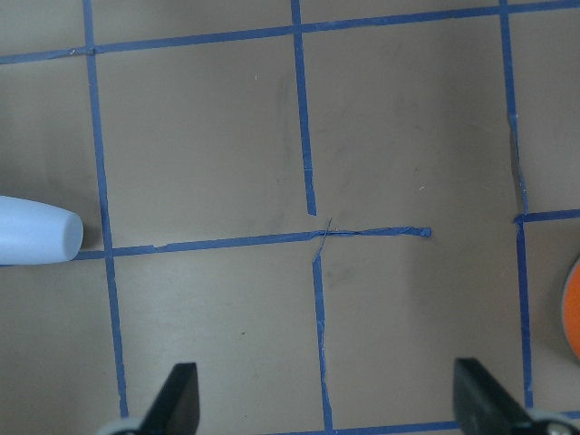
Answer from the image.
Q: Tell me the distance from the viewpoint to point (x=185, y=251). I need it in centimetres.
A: 49.6 centimetres.
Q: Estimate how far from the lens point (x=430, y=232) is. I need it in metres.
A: 0.488 metres.
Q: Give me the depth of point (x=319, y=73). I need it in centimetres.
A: 48.8 centimetres.
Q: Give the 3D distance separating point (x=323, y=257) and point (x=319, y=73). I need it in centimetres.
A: 21.4 centimetres.
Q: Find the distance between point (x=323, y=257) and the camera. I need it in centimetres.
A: 49.2 centimetres.
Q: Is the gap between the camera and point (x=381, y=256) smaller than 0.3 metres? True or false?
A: False.
